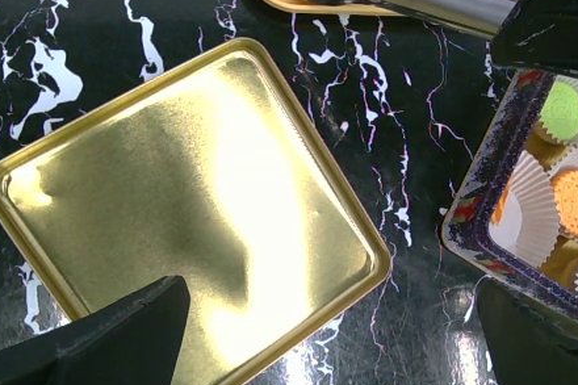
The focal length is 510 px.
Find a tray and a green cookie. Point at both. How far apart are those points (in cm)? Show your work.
Tray: at (202, 178), depth ~ 30.9 cm
Green cookie: at (562, 114), depth ~ 37.6 cm
Offset in the image plane ~ 25.3 cm
Depth offset = 37.6 - 30.9 = 6.7 cm
Distance = sqrt(offset in the image plane**2 + depth offset**2) = sqrt(25.3**2 + 6.7**2) = 26.2 cm
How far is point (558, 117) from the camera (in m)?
0.374
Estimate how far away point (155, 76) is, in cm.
29.6
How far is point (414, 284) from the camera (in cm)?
34.9
